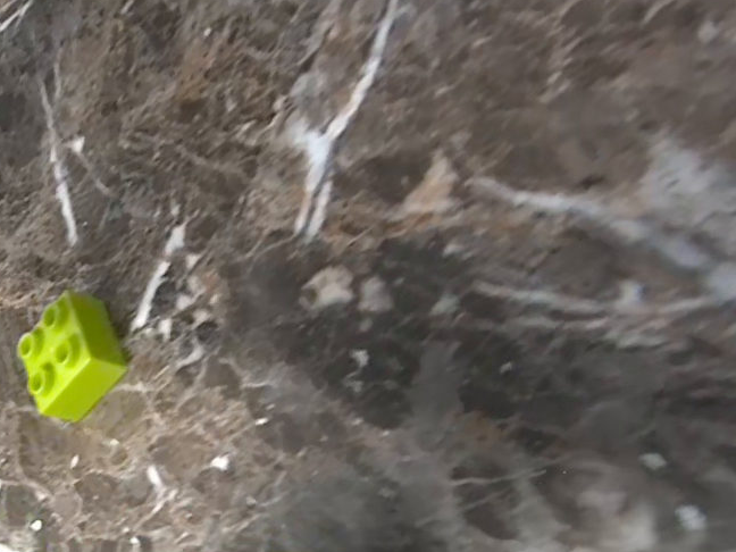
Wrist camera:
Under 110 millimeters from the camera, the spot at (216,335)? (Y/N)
N
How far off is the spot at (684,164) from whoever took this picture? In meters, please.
0.197 meters, roughly.
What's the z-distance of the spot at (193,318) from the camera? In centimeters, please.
That's 25.4 centimeters.
